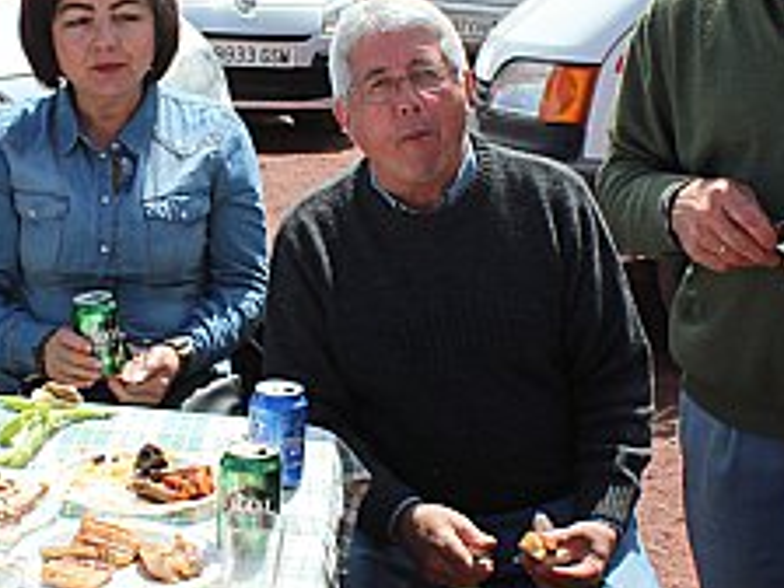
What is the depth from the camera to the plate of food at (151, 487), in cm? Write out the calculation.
Edge pixels: (67, 482), (217, 486)
Actual size parallel to the image plane ≈ 25.1 cm
Size in pixels = √((217 - 67)² + (486 - 482)²) = 150 px
Focal length ≈ 1780 px
Distance = focal length · actual size / size in pixels = 1780 · 25.1 / 150 = 297.9 cm
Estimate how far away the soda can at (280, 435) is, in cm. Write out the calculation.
Edge pixels: (286, 380), (286, 491)
Actual size parallel to the image plane ≈ 18.9 cm
Size in pixels = 491 - 380 = 111 px
Distance = focal length · actual size / size in pixels = 1780 · 18.9 / 111 = 303.1 cm
